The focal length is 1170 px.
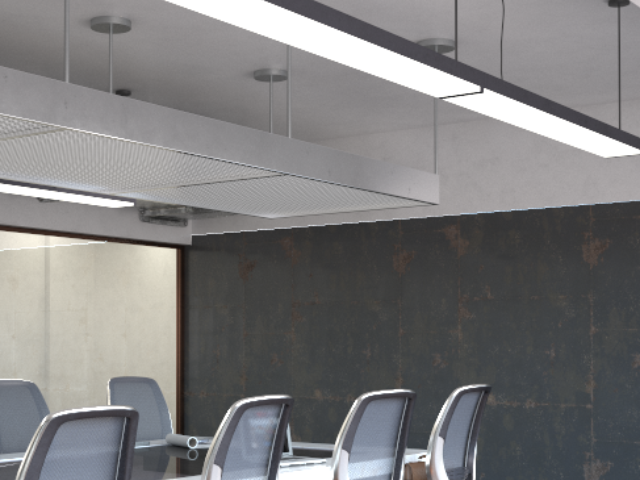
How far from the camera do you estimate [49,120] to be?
4.88 metres

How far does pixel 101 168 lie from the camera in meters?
6.20

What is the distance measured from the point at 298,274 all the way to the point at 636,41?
4.48 meters

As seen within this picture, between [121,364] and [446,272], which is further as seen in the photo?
[121,364]

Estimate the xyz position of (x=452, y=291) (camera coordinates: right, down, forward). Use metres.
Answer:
(1.17, 0.46, 10.36)

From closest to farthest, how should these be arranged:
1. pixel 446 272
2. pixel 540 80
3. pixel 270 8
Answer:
pixel 270 8, pixel 540 80, pixel 446 272

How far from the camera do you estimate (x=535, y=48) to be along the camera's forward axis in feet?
26.0

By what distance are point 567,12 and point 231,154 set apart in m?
2.44

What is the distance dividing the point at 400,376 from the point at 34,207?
363 cm

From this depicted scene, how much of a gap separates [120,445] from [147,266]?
7.74m

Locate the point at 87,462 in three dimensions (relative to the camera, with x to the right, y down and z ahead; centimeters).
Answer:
(-81, 77, 397)

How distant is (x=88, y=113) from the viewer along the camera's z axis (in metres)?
5.07

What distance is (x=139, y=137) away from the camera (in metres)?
5.33

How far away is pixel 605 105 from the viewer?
9717 millimetres

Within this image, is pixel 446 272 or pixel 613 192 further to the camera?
pixel 446 272

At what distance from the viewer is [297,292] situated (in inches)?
445

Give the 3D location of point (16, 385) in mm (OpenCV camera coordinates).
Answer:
(-1898, 910, 7162)

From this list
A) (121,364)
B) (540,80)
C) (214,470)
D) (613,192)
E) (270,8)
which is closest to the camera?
(270,8)

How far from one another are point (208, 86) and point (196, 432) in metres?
4.34

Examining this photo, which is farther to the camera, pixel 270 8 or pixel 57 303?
pixel 57 303

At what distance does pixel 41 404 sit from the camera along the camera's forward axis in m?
7.24

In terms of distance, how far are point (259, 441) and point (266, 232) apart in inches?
264

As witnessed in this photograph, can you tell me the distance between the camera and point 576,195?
32.1ft
